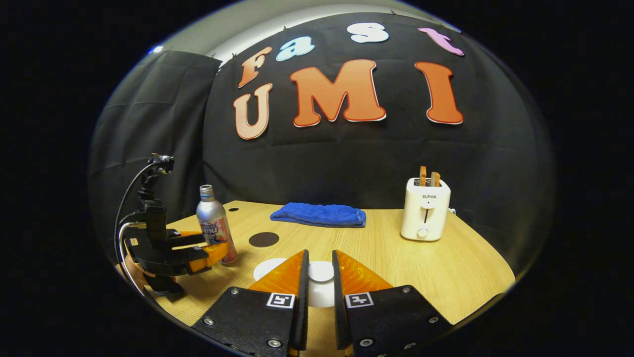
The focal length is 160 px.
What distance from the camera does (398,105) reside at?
43.8 centimetres

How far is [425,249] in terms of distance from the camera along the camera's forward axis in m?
0.294

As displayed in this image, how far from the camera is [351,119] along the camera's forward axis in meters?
0.530

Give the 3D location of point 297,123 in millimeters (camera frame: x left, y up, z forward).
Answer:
(88, 281, 623)

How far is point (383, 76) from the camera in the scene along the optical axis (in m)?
0.417

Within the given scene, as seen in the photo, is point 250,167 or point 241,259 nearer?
point 241,259

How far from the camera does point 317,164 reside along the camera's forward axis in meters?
0.647

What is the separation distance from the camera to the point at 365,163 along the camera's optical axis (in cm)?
56.8

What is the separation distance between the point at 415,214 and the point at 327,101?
1.763ft

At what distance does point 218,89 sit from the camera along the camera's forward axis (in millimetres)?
810

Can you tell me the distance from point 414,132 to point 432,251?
0.427 metres

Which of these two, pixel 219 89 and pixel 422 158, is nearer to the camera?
pixel 422 158

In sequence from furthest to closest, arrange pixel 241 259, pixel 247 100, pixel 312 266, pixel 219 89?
1. pixel 219 89
2. pixel 247 100
3. pixel 241 259
4. pixel 312 266

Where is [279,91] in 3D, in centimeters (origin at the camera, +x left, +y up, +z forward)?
(18.6, 48.6, 61.9)

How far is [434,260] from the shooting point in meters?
0.239

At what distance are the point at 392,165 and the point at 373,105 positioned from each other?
255 mm

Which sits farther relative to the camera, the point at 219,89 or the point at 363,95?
the point at 219,89

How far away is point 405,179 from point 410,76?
1.458 feet

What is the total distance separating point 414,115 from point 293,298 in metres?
0.598

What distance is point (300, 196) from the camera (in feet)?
2.356

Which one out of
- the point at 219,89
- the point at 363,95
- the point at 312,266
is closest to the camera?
the point at 312,266

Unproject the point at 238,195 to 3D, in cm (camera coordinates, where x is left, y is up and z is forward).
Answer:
(48.7, -8.7, 87.0)

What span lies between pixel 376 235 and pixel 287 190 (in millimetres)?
464
